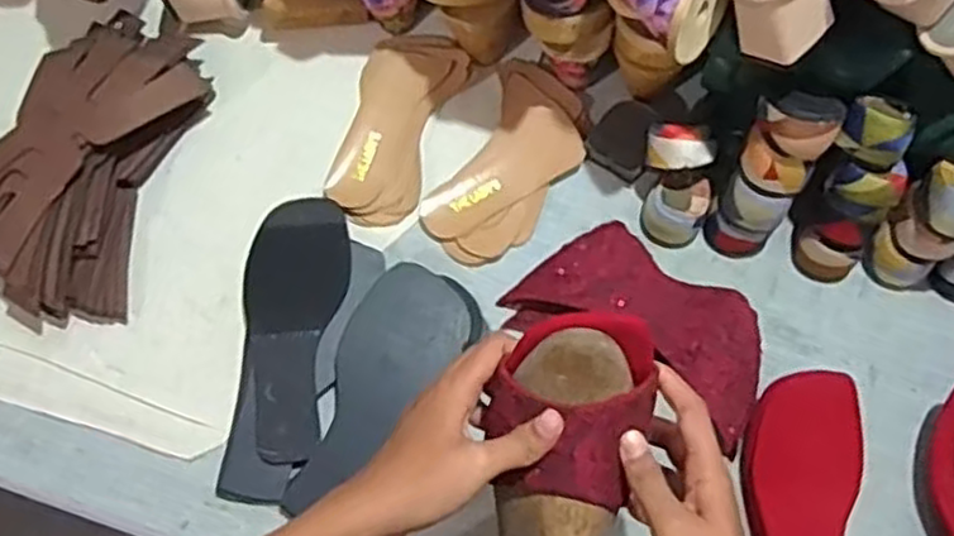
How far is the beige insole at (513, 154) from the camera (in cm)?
74.0
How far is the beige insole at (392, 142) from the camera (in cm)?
74.2
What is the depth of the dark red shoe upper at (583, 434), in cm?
45.0
